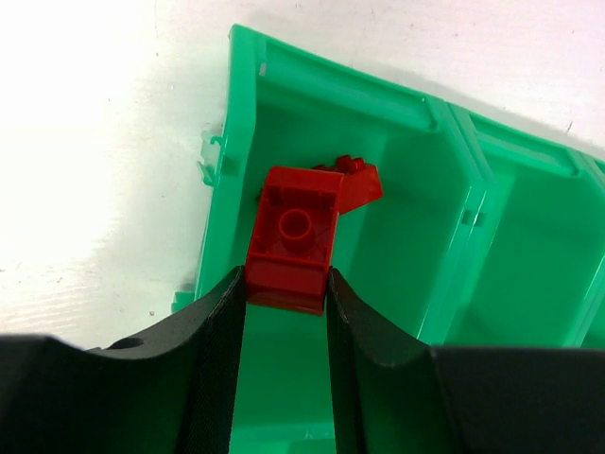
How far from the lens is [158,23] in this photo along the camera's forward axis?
0.173 metres

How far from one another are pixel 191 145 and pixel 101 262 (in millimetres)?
81

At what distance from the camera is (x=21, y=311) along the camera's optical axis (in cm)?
19.6

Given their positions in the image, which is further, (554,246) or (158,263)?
(554,246)

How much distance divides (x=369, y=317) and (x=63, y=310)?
18.6 centimetres

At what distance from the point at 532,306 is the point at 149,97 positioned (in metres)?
0.270

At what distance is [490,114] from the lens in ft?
0.828

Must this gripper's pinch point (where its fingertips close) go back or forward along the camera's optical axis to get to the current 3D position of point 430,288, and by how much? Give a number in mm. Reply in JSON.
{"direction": "forward", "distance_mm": 26}

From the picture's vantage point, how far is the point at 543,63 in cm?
25.3

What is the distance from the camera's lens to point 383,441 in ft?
0.203

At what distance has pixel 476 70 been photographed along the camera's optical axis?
0.779 ft

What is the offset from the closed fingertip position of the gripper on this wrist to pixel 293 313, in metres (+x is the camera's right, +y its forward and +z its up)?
(0.001, 0.097, -0.038)

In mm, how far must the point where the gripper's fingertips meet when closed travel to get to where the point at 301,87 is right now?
82

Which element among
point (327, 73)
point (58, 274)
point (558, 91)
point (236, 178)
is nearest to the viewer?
point (236, 178)

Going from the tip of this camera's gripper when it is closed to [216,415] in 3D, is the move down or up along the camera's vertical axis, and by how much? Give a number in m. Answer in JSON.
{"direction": "down", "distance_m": 0.028}

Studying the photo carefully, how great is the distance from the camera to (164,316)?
8.84 inches

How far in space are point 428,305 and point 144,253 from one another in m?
0.154

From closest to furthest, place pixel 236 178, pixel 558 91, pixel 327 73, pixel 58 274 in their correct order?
pixel 236 178
pixel 327 73
pixel 58 274
pixel 558 91

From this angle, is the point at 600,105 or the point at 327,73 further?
the point at 600,105

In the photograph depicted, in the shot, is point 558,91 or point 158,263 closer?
point 158,263

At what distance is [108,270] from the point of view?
204 mm

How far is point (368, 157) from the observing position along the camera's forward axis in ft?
0.740

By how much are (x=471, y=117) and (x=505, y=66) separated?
71mm

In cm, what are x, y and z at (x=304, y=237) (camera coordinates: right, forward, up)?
(0.1, 13.9, -0.3)

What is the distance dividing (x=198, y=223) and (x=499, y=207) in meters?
0.217

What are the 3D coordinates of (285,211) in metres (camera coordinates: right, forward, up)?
(-0.007, 0.153, 0.007)

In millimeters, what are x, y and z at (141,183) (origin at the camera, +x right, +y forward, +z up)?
(-84, 195, 24)
